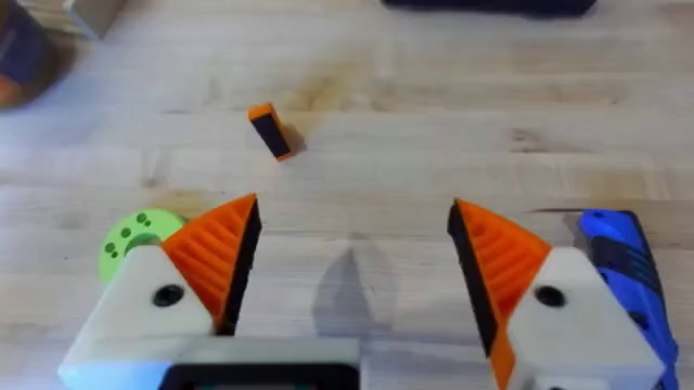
Q1. How far does the camera sit from the lime-green disc at (136, 232)?
A1. approx. 373 millimetres

Q2. I need to know which is nearer the camera, the blue screwdriver at (618, 255) or pixel (154, 140).
A2. the blue screwdriver at (618, 255)

Q3. How distant is the blue screwdriver at (618, 255) from the lime-green disc at (136, 232)?
A3. approx. 421 millimetres

Q4. what's the real distance pixel (514, 189) to pixel (632, 79)
A4. approx. 176 millimetres

Q5. 280 millimetres: is pixel (137, 150) farther than that from the camera?
A5. yes

Q6. Estimate depth: pixel (653, 111).
A6. approx. 392 millimetres

Q7. How long would a straight line from pixel (154, 140) to pixel (653, 111) be?
A7. approx. 513 millimetres

